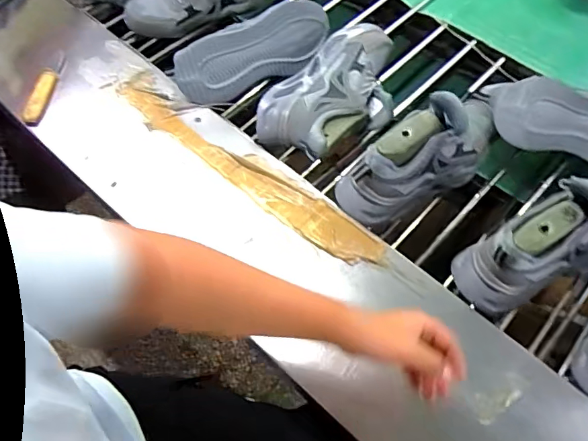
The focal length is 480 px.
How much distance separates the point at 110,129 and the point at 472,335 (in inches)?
25.43

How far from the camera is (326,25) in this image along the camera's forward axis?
0.920 meters

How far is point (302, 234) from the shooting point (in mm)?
713

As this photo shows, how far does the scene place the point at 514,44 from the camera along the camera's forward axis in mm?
961

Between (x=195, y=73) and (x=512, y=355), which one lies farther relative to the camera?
(x=195, y=73)

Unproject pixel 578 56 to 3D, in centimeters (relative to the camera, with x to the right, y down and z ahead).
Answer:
(57.4, -33.0, 96.8)

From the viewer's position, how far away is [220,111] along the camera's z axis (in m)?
0.832

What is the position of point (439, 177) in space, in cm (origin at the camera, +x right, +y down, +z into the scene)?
(23.0, -6.8, 75.8)

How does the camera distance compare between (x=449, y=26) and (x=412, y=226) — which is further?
(x=412, y=226)

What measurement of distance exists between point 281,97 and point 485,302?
0.446 meters

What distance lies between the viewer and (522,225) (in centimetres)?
62.3

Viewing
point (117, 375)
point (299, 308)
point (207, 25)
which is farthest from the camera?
point (207, 25)

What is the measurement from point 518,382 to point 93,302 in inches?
20.90

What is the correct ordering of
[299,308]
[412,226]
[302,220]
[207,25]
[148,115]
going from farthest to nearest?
[412,226] → [207,25] → [148,115] → [302,220] → [299,308]

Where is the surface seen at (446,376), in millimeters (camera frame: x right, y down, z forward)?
(155, 158, 487)

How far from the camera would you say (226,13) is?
935 mm

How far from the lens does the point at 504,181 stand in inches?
45.91

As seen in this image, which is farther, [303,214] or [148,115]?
[148,115]

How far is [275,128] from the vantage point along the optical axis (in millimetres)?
796

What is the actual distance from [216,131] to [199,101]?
57 mm

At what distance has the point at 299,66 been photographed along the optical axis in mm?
864

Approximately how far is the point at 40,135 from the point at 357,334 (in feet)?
2.069

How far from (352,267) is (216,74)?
0.389m
